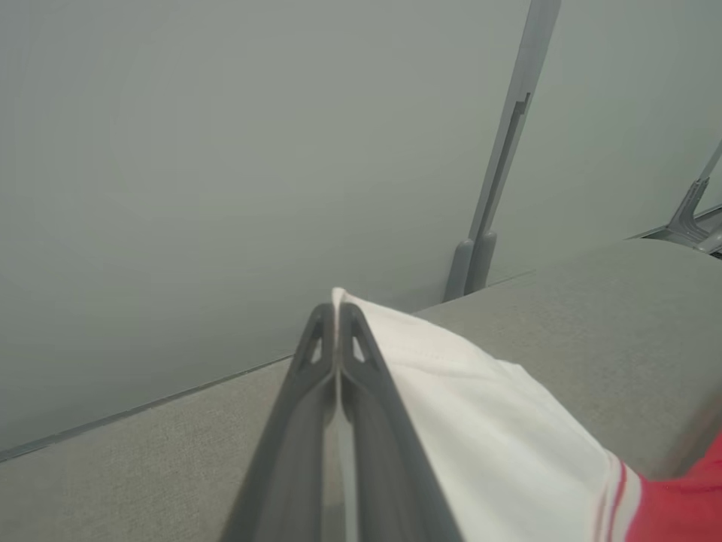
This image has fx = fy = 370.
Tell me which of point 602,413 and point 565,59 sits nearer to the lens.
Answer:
point 602,413
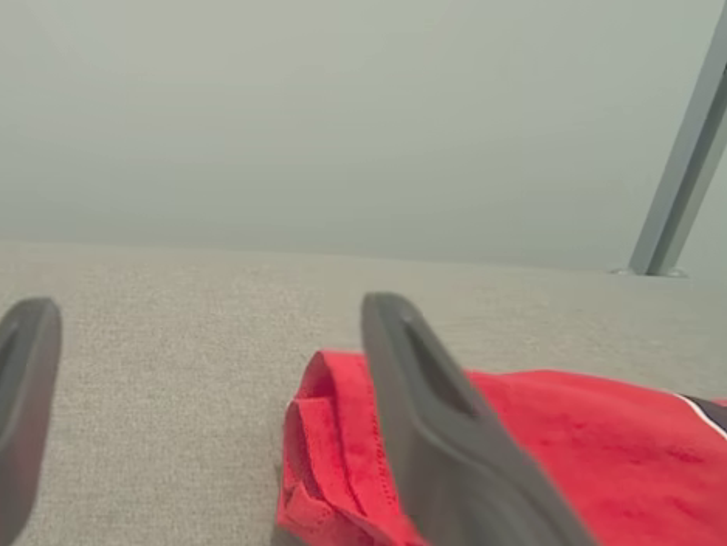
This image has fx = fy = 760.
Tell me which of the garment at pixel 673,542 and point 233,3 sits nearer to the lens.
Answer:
the garment at pixel 673,542
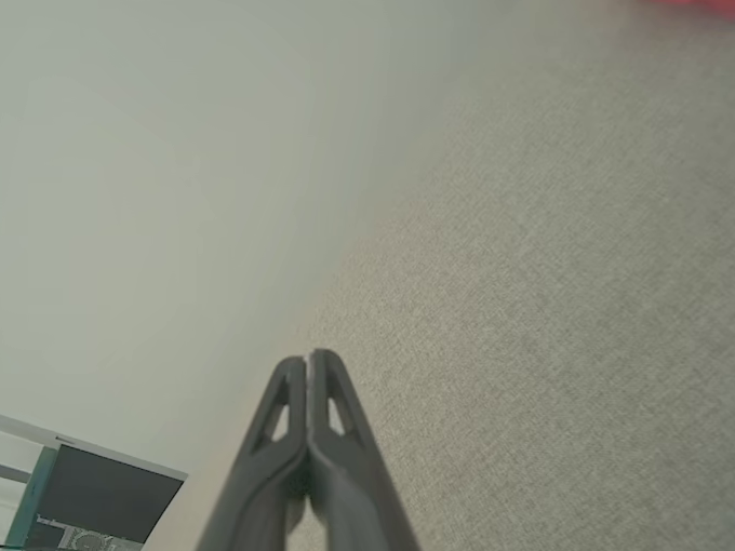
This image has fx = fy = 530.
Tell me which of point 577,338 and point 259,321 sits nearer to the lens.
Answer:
point 577,338
